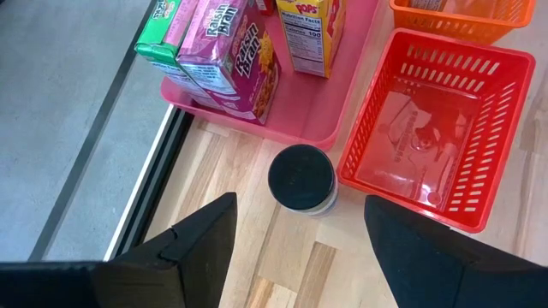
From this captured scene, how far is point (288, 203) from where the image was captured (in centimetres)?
18.1

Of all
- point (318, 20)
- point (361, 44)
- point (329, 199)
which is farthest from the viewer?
point (361, 44)

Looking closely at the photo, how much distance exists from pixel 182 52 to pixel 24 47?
86.58 inches

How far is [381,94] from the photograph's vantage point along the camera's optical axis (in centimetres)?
27.7

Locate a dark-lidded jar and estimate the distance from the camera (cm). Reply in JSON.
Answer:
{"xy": [301, 178], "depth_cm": 18.2}

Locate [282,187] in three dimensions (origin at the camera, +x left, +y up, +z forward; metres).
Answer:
(-0.004, -0.020, 0.183)

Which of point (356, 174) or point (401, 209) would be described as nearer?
point (401, 209)

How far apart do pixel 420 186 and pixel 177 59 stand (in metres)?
0.244

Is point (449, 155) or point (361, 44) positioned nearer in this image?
point (449, 155)

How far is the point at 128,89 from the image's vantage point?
1.424 m

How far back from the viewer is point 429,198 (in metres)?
0.260

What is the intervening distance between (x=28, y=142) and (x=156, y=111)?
80.4 cm

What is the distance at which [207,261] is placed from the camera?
0.074m

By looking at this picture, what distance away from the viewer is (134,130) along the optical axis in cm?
134.5

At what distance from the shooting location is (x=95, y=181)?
1.329 m

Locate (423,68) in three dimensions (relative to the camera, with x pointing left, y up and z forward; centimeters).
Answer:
(-14.6, 8.8, 27.4)

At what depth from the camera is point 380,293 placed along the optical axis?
25.2 centimetres

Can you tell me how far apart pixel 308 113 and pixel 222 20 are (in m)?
0.141
